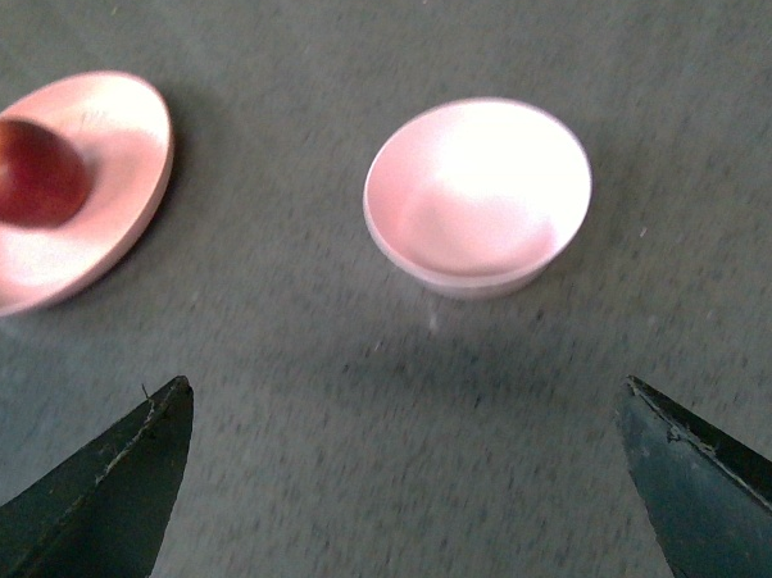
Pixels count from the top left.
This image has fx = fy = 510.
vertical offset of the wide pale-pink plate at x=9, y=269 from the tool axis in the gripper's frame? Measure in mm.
down by 113 millimeters

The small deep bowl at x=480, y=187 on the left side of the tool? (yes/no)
no

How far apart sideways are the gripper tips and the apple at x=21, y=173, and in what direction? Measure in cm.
left by 24.1 centimeters

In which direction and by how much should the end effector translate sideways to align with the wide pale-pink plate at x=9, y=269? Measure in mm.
left by 270 millimeters

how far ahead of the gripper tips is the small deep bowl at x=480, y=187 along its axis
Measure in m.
approximately 0.226 meters

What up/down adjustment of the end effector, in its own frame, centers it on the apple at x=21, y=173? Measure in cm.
down by 4.2 centimeters

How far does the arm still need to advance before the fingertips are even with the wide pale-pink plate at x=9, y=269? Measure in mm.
approximately 250 millimeters

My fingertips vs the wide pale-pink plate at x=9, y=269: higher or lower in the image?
lower

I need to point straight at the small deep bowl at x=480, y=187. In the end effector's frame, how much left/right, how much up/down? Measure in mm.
right by 64 millimeters, then down by 41 millimeters

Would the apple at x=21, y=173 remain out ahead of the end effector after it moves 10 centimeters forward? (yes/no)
yes

